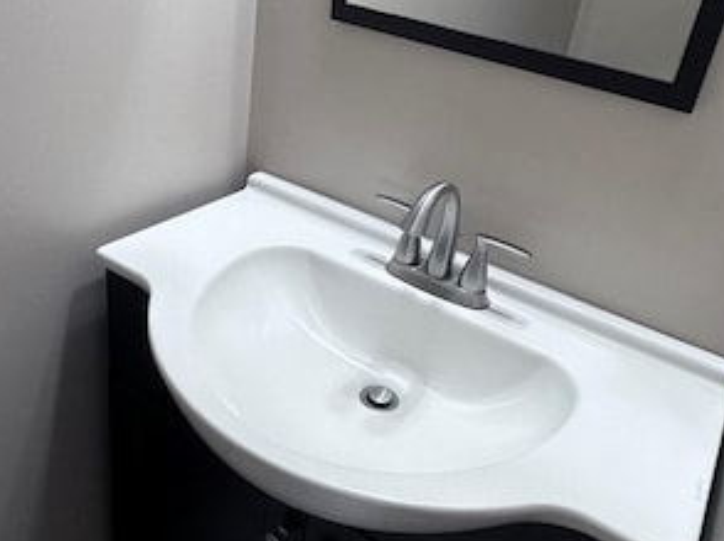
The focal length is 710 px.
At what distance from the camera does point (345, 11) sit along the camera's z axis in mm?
1013

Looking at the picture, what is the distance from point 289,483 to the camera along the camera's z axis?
70 centimetres

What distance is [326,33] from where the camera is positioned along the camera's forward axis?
106 centimetres

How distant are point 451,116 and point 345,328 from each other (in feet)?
1.14

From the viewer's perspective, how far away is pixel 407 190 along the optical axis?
108cm

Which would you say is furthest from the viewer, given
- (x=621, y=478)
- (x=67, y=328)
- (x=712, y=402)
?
(x=67, y=328)

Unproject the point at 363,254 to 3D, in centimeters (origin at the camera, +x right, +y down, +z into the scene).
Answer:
(0, -3, 107)

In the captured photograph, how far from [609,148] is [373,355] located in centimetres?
44

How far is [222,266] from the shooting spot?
38.9 inches

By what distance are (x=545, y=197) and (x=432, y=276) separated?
0.19m

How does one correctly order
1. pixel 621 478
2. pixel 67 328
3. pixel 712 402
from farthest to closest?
pixel 67 328 → pixel 712 402 → pixel 621 478

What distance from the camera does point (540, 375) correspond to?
3.00 ft

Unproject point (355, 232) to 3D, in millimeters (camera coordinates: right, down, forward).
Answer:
(-9, -63, 1125)

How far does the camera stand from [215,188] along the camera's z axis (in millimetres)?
1200

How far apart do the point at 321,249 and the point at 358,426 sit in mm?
277

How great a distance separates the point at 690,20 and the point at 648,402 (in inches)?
17.6

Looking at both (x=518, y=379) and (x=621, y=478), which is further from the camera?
(x=518, y=379)

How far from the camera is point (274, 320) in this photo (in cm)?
106

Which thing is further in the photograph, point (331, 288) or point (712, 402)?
point (331, 288)

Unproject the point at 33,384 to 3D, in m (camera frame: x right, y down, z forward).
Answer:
(-0.47, 0.16, 1.03)

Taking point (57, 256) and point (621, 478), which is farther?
point (57, 256)

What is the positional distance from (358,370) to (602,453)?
0.37m

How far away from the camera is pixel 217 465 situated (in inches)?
39.0
